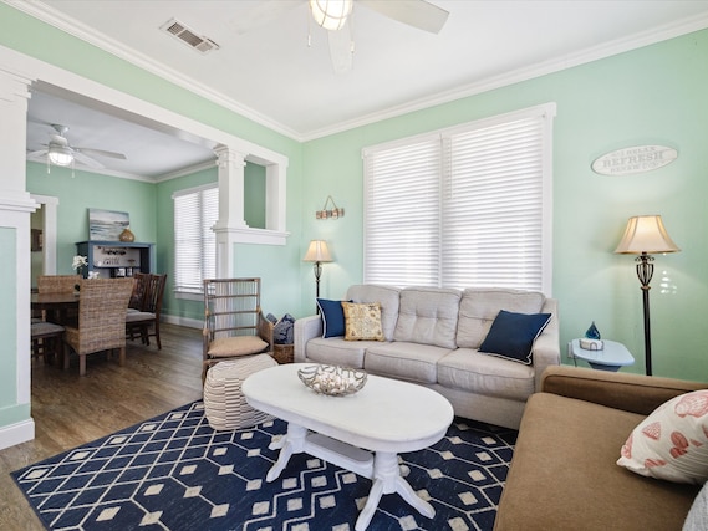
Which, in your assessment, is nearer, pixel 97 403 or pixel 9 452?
pixel 9 452

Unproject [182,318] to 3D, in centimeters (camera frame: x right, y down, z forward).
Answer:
(-321, 100, 614)

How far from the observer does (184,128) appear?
3181mm

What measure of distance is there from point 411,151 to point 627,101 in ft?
6.17

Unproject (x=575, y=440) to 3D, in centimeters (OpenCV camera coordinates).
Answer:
(84, 66, 122)

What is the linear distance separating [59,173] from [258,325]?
4.74 m

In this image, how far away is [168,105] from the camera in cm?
307

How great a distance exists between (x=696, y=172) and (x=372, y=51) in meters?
2.62

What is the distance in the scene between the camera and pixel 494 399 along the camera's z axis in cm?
224

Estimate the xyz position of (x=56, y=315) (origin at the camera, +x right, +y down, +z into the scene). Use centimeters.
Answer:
(-368, 62, 408)

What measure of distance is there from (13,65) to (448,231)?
359cm

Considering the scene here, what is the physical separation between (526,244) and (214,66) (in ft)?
10.8

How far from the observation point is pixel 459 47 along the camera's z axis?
8.74 feet

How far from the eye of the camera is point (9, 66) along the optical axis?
217 centimetres

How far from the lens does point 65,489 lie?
1726mm

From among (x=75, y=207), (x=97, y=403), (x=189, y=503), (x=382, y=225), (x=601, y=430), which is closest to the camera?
(x=601, y=430)

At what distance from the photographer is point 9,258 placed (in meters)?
2.17

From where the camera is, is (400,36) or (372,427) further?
(400,36)

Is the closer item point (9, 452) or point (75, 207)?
point (9, 452)

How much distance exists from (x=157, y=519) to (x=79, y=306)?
2854mm

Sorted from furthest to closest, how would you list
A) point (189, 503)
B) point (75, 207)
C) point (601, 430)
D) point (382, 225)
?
point (75, 207) > point (382, 225) > point (189, 503) > point (601, 430)

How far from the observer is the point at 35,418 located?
2481 mm

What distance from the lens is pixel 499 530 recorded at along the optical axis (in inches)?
34.3
